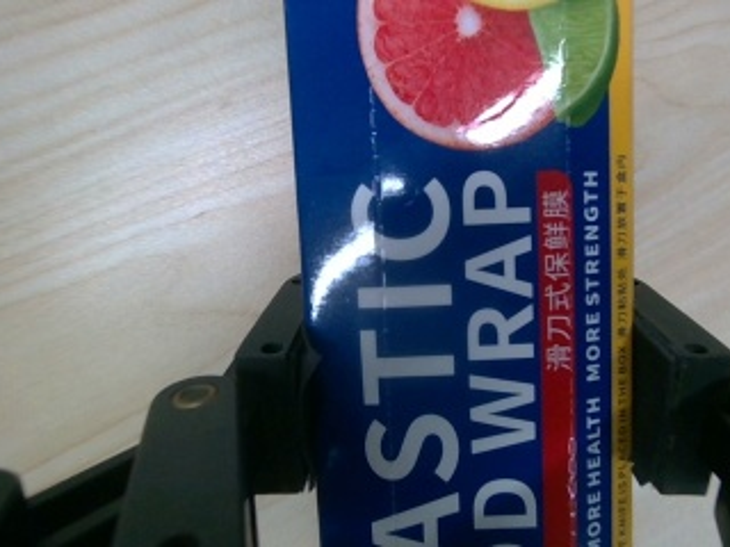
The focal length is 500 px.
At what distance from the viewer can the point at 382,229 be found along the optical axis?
7.8cm

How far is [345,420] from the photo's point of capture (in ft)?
0.264

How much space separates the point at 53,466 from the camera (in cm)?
13.0

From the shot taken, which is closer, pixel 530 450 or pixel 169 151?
pixel 530 450

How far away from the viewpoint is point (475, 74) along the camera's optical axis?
0.076 m

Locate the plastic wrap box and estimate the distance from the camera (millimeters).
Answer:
(464, 283), 78 millimeters

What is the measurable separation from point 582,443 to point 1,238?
132mm

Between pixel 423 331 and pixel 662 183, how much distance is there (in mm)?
98

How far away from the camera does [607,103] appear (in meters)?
0.075

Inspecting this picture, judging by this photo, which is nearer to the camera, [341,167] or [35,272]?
[341,167]

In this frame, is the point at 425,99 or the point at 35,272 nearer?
the point at 425,99

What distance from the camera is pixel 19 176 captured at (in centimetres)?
12.1

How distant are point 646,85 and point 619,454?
0.102 metres

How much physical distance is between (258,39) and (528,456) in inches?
4.26

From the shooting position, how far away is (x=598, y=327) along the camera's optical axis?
3.03 inches

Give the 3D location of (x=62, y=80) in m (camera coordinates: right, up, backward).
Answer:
(-0.068, 0.044, -0.118)

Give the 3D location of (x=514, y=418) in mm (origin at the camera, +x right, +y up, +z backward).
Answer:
(24, -24, -78)

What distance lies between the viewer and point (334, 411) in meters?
0.081
